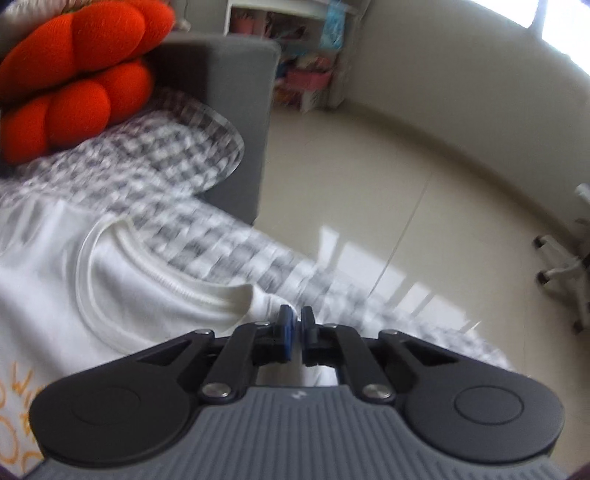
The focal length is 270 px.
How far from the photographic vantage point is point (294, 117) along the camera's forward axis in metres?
1.532

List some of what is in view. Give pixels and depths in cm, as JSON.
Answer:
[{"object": "collar", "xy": [177, 288], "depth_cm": 17.8}]

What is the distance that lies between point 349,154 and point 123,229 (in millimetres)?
1245

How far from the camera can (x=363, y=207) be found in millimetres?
1006

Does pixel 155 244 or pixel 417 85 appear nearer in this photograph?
pixel 155 244

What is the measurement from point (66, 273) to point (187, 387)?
18.6cm

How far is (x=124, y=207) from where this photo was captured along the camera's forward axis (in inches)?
9.29

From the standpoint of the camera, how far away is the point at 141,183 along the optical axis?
0.273m

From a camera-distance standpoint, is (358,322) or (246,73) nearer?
(358,322)

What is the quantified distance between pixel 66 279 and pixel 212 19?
3.517 feet

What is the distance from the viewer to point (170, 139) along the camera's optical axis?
0.384 meters

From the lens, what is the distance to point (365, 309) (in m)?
0.214

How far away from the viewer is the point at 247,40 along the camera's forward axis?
0.401 m

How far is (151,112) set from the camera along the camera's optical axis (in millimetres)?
409

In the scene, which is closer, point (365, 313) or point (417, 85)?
point (365, 313)

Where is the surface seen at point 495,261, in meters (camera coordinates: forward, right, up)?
(0.928, 0.830, -0.067)

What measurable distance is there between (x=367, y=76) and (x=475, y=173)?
3.174ft

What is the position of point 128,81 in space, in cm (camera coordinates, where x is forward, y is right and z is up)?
(33.6, -28.5, 27.7)
